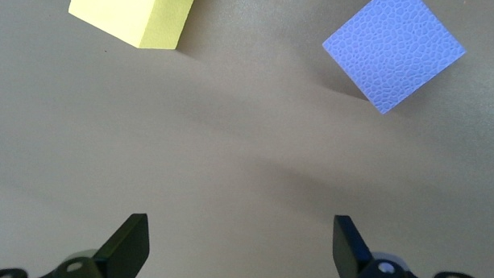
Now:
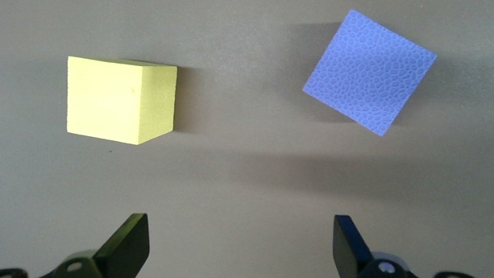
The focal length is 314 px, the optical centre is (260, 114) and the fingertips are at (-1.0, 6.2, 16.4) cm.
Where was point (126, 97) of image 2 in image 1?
out of view
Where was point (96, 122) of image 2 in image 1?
[102, 12]
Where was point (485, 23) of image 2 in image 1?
out of view
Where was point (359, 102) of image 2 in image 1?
[372, 74]
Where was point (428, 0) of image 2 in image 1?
out of view
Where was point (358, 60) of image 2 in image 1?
[387, 31]
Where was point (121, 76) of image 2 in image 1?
out of view
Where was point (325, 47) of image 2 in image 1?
[359, 9]
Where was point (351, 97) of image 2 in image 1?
[367, 67]
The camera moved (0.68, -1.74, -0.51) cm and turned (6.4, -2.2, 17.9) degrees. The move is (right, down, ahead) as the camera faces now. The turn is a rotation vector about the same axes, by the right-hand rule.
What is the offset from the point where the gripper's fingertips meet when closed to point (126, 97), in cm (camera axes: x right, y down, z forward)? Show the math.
In image 1: out of view, so can't triangulate
Depth ≈ 23.0 cm
Right of the camera = (x - centre x) * depth / focal length = (126 - 260) * 23.0 / 314 = -9.8 cm
Down from the camera = (y - centre y) * depth / focal length = (97 - 114) * 23.0 / 314 = -1.2 cm
From the fingertips = (right, down, depth) - fingertips = (-9.8, -1.2, 23.0) - (-1.0, 6.2, 16.4) = (-8.8, -7.4, 6.6) cm
Would closing now pinch that exact spot? no
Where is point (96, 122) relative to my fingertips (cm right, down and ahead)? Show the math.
In image 1: (102, 12)
Lens distortion: small
Without the rotation = (102, 12) rotated by (-6.4, 2.2, -17.9) degrees = (102, 99)
Shift in y = 99 - 122 = -23 px
Pixels from centre = 99 - 114 = -15 px
Depth = (focal length * move down - pixels from centre * move ahead) / shift = (314 * (-1.74) - (-15) * (-0.51)) / (-23) = (-546.36 - 7.65) / (-23) = -554.01 / (-23) = 24.1 cm
Right of the camera = (x - centre x) * depth / focal length = (96 - 260) * 24.1 / 314 = -12.6 cm
Down from the camera = (y - centre y) * depth / focal length = (122 - 114) * 24.1 / 314 = 0.6 cm
From the fingertips = (right, down, depth) - fingertips = (-12.6, 0.6, 24.1) - (-1.0, 6.2, 16.4) = (-11.6, -5.6, 7.7) cm
Would closing now pinch that exact spot? no
